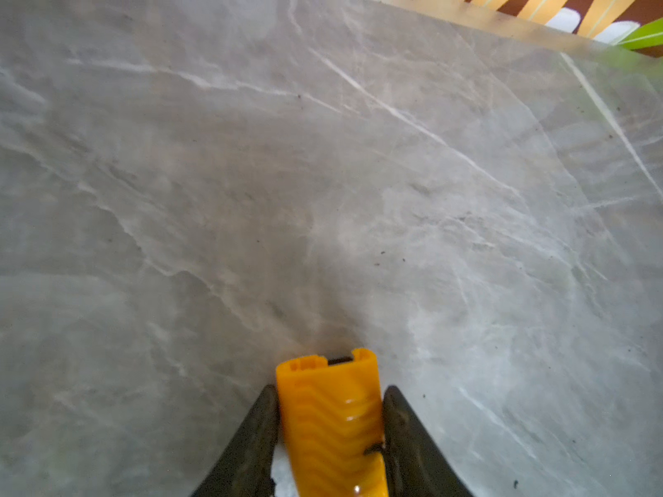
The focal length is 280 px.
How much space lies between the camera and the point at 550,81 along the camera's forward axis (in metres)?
0.155

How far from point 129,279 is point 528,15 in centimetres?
25.9

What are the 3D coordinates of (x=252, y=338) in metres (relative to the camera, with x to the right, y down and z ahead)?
(-0.028, 0.030, 0.099)

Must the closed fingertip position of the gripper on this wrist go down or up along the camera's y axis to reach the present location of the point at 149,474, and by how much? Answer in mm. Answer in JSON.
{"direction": "down", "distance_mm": 17}

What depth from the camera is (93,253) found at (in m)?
0.087

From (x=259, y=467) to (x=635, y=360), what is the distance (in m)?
0.203

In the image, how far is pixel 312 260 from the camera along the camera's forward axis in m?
0.107

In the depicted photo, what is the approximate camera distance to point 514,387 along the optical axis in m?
0.130

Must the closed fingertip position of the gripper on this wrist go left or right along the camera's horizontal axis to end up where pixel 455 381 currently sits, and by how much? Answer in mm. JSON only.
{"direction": "right", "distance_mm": 54}

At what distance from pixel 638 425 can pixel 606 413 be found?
0.025 metres

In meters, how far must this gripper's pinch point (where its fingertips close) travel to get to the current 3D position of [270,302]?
0.038

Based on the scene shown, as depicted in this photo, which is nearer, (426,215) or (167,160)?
(167,160)

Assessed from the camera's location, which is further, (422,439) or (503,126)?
(503,126)

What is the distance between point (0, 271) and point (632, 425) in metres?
0.279

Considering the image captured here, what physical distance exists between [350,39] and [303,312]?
111 mm

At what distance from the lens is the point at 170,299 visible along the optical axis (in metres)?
0.093

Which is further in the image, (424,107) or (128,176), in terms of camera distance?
(424,107)

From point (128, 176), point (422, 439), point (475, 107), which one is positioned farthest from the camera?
point (475, 107)

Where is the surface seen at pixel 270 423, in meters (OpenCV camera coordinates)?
(-0.018, 0.048, 0.083)

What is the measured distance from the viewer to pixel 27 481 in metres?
0.079

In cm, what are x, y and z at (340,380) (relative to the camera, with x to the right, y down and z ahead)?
(0.3, 3.8, 8.7)

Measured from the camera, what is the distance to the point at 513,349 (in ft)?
0.431

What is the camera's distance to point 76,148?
0.088m

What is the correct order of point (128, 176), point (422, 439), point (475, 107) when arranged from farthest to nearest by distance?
point (475, 107), point (128, 176), point (422, 439)

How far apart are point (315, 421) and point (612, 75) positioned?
0.247 metres

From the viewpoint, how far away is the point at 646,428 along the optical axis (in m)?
0.153

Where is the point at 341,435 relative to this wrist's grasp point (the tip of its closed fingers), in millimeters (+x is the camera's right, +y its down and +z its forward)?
(4, 3, -11)
